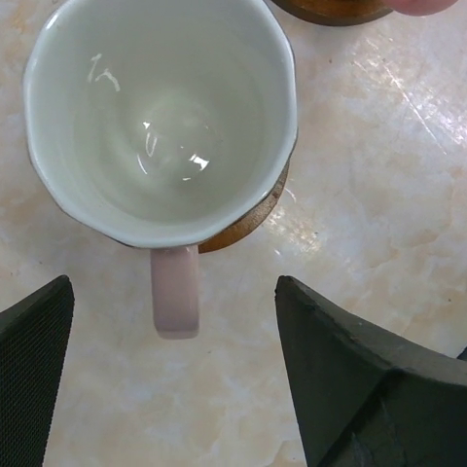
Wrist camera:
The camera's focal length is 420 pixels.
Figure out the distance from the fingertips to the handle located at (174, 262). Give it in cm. Roughly 1.7 cm
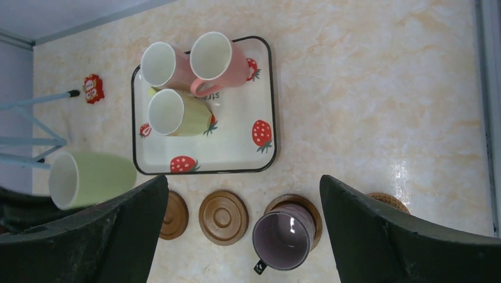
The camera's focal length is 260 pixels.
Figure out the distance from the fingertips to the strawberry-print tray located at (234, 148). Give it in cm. Roughly 37.3 cm
